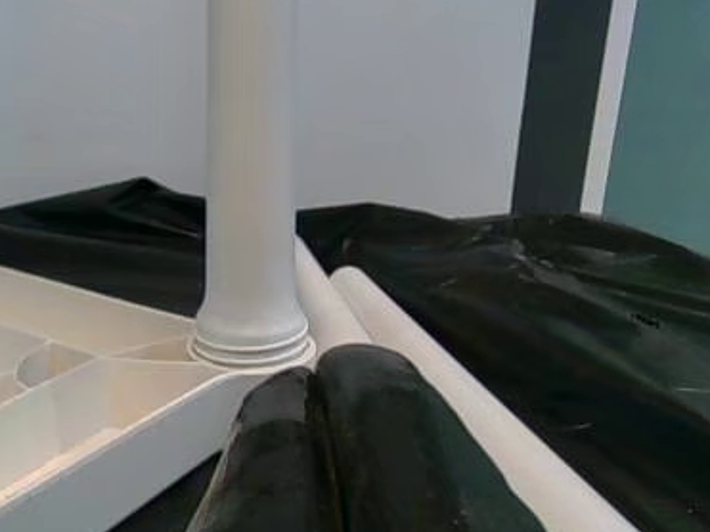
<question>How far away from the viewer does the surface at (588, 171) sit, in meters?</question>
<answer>0.808</answer>
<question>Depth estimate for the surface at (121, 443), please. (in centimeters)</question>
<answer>26.9</answer>
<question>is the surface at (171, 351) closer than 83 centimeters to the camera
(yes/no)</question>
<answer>yes</answer>
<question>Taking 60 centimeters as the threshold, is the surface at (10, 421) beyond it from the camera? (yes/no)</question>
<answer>no</answer>
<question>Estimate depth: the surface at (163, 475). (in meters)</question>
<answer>0.298</answer>
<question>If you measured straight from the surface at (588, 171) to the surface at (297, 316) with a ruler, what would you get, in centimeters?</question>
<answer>54.2</answer>
